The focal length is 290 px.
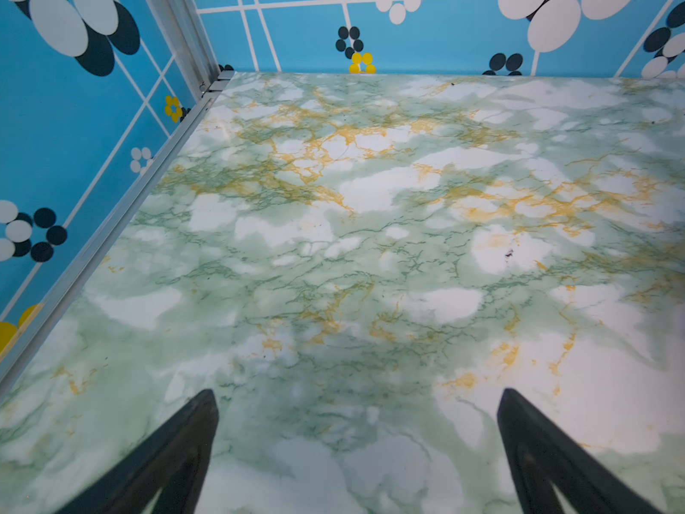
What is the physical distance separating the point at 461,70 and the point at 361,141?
0.698ft

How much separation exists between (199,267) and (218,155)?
0.140 meters

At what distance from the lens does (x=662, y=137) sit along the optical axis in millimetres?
270

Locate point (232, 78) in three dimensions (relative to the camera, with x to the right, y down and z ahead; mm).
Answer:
(-163, -250, 420)

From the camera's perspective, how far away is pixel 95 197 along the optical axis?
291 millimetres

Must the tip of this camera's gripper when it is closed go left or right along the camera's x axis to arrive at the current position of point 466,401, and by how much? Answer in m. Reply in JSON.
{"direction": "right", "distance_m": 0.069}

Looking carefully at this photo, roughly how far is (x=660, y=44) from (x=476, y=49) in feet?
0.724

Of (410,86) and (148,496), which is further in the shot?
(410,86)

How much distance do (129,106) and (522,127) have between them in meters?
0.429

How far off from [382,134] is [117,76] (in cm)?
28.8

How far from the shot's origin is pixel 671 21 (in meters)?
0.314

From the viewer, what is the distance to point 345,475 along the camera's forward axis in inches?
6.15

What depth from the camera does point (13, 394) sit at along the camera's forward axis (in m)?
0.195

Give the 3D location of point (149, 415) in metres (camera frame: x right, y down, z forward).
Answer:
(-0.115, 0.088, 0.180)

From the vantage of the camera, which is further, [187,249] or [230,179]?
[230,179]

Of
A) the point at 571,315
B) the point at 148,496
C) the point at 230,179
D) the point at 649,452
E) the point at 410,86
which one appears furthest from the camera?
the point at 410,86

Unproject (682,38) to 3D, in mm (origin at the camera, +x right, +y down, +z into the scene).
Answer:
(417, -251, 324)

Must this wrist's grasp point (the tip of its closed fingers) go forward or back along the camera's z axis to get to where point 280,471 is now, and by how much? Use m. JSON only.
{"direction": "forward", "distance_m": 0.062}

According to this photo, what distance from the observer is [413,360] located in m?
0.182

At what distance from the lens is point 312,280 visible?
0.217 metres

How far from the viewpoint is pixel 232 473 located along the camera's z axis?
16.1 centimetres

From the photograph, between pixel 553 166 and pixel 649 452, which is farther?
pixel 553 166

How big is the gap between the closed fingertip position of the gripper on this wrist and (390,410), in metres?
0.084

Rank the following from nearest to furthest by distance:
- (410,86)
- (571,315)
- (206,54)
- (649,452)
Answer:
(649,452)
(571,315)
(410,86)
(206,54)

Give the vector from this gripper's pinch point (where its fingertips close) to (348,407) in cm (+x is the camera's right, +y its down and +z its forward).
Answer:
(0.1, 3.6, 7.4)

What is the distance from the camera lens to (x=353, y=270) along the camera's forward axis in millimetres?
219

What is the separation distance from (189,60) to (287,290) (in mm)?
367
